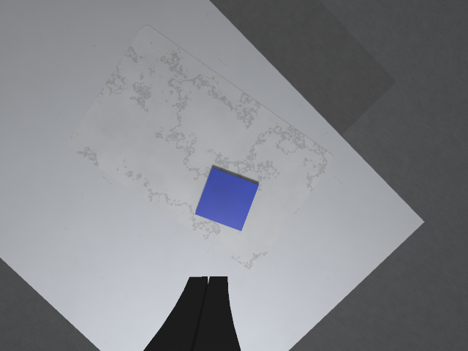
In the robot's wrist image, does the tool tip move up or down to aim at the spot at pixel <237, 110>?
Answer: Up.
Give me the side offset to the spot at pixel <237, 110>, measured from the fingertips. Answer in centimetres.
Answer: Approximately 1.5cm to the right.
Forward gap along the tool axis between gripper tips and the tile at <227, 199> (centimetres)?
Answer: Around 25.6cm forward.
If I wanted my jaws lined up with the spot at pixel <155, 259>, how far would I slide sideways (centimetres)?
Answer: Around 11.0cm to the left.
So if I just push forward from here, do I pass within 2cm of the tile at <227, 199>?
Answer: Yes
